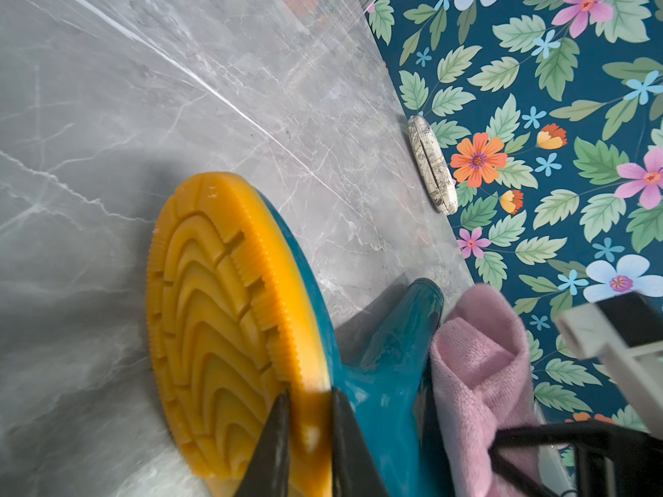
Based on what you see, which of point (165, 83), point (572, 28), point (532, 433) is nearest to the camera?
point (165, 83)

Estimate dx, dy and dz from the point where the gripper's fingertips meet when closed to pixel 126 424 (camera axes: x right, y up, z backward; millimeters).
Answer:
(-76, -14, -10)

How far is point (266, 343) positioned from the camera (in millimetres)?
80

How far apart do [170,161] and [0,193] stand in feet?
0.221

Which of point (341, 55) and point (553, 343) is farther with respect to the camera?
point (553, 343)

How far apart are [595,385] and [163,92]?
2.397ft

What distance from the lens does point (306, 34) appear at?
0.300m

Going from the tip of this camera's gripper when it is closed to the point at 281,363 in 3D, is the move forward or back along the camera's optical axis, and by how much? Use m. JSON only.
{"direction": "back", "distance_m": 0.019}

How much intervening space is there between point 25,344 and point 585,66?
664 mm

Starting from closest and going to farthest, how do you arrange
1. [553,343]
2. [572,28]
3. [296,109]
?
[296,109]
[572,28]
[553,343]

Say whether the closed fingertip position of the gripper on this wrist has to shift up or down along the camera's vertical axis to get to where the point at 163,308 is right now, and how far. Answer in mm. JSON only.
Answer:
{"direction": "up", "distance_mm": 28}

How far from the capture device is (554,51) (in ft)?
1.490

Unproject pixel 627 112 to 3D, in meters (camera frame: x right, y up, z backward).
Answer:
(0.425, 0.185, -0.428)

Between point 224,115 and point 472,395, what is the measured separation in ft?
0.810

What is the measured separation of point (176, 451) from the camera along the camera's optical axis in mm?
114

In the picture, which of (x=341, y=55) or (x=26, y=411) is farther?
(x=341, y=55)

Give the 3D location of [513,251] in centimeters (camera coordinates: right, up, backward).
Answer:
(33.7, -0.6, -53.8)

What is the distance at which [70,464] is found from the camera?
3.58 inches

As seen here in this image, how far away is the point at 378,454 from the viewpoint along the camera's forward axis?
11.3 centimetres

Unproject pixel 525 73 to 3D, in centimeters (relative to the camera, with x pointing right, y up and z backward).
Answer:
(31.6, 27.0, -47.6)

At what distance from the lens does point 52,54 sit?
4.77 inches

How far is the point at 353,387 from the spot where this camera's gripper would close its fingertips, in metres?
0.028

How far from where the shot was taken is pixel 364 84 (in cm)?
38.0

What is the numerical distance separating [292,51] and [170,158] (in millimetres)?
186

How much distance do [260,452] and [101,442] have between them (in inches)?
3.27

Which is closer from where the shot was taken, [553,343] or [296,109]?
[296,109]

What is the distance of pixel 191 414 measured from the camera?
105 mm
